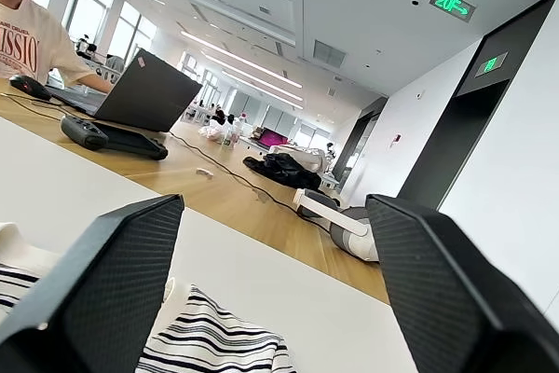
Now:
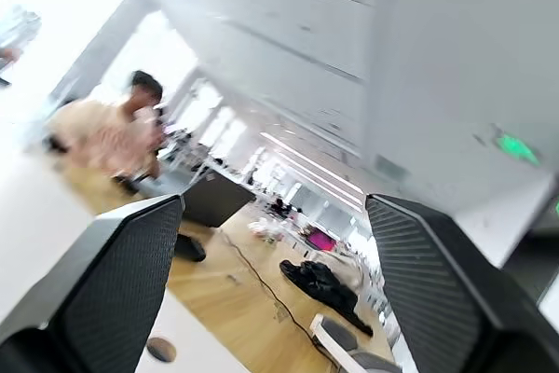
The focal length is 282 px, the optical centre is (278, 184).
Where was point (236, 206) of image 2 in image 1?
[182, 104]
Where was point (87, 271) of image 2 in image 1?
on the gripper
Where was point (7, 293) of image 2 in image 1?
out of view
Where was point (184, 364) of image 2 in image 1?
[189, 242]
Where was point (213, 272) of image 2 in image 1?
[182, 168]
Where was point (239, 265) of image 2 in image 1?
[205, 162]
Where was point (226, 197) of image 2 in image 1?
[169, 90]
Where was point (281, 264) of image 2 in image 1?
[245, 160]
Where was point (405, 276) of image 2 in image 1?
on the gripper
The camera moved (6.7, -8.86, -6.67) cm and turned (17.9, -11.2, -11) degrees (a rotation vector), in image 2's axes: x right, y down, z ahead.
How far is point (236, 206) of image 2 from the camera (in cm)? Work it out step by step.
In image 1: (182, 104)
Lens distortion: small
Without the rotation = (182, 104) rotated by (-17.9, 11.2, 11) degrees = (251, 185)
Disparity in y = 185 − 206 = -21 px
Pixels from centre = 185 − 184 = 1 px
Depth = (focal length × move down − pixels from centre × move ahead) ÷ disparity = (282 × (-8.86) − 1 × (-6.67)) ÷ (-21) = (-2498.52 − (-6.67)) ÷ (-21) = -2491.85 ÷ (-21) = 118.7 cm
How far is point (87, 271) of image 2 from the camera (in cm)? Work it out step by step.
In image 1: it moves with the camera, so can't triangulate
Depth ≈ 5.9 cm
